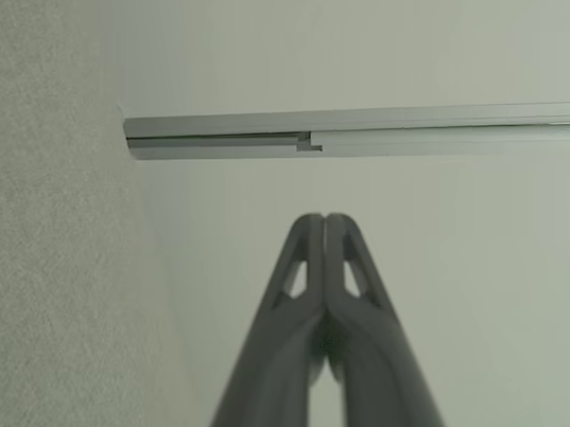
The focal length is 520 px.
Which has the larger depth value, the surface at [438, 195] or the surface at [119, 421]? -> The surface at [438, 195].
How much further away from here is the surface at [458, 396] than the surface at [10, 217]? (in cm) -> 60.4 cm.
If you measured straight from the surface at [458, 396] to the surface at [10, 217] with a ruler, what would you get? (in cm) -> 79.4 cm.
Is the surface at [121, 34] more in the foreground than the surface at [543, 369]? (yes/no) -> Yes.
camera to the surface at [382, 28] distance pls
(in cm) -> 61.0 cm.
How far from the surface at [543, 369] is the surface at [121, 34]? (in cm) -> 79.2 cm.
